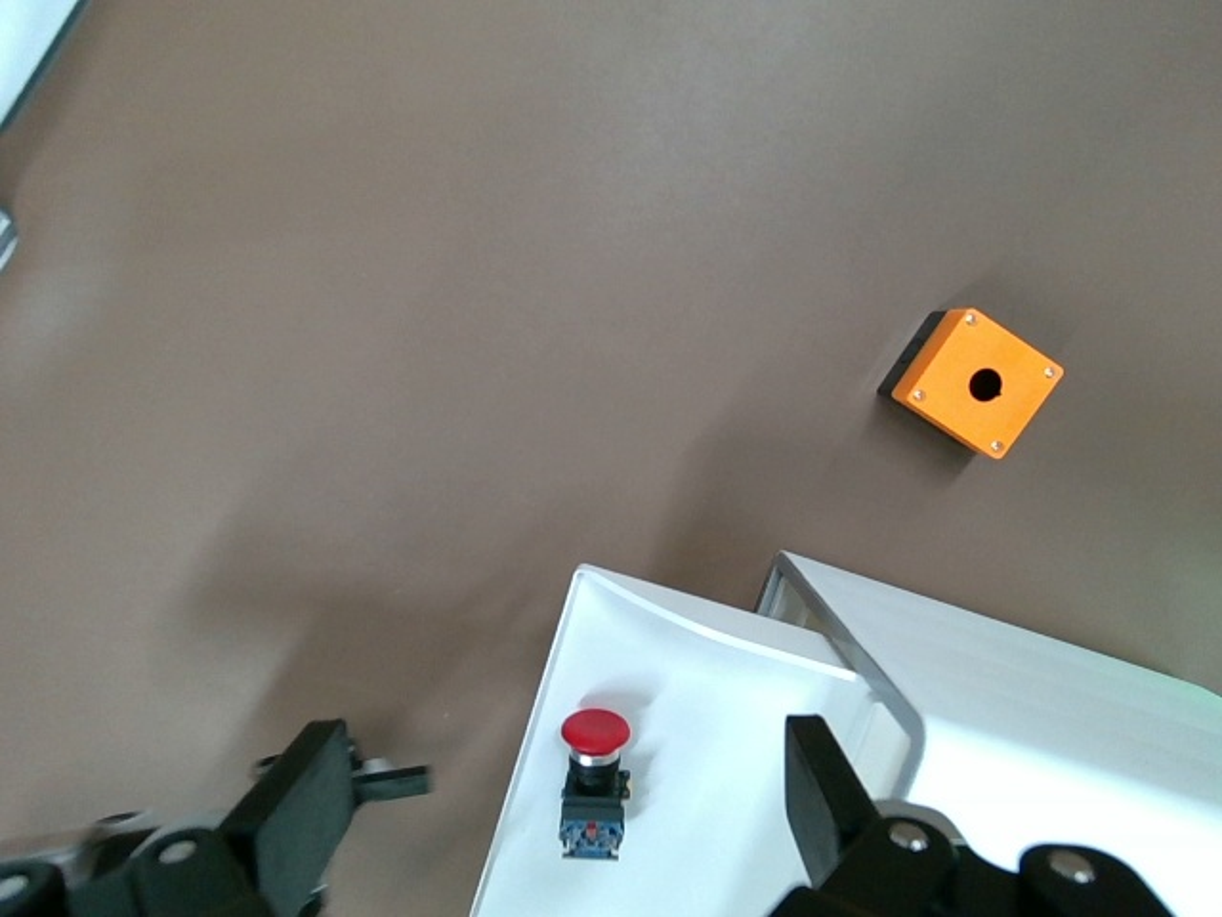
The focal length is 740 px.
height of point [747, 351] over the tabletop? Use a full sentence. Relative to the tabletop, the height of point [747, 351] is 0.0 centimetres.
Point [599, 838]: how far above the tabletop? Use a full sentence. Point [599, 838] is 18.0 centimetres above the tabletop.
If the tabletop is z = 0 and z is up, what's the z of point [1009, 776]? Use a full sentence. Measured up from the tabletop, point [1009, 776] is at 28.3 centimetres.
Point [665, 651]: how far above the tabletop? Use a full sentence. Relative to the tabletop, the height of point [665, 651] is 15.3 centimetres.
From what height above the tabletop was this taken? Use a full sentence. The camera is 55.1 centimetres above the tabletop.
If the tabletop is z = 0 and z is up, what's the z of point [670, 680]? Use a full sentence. Relative to the tabletop, the height of point [670, 680] is 15.3 centimetres.
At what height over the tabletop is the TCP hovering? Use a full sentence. The fingertips are 40.1 centimetres off the tabletop.
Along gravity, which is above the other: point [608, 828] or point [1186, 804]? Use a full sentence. The one that's higher is point [1186, 804].
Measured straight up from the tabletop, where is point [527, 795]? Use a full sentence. Measured up from the tabletop, point [527, 795] is at 15.8 centimetres.
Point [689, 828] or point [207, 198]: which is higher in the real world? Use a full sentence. The one that's higher is point [689, 828].
